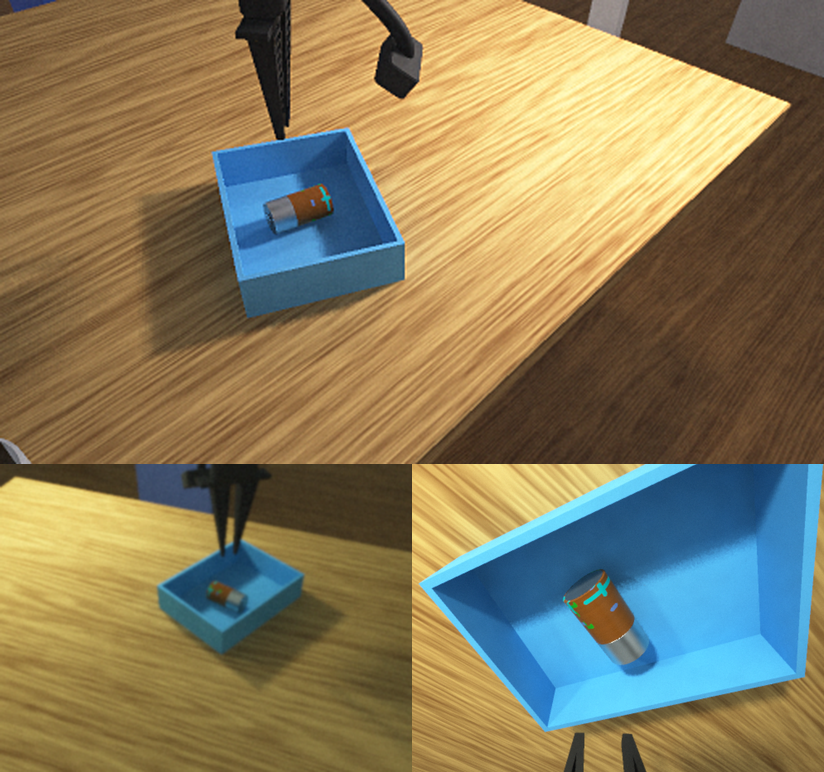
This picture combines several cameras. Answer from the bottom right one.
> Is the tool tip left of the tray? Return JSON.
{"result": true}
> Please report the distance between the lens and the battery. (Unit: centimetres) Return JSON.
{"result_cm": 15.5}
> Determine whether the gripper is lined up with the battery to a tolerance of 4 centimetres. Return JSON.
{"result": true}
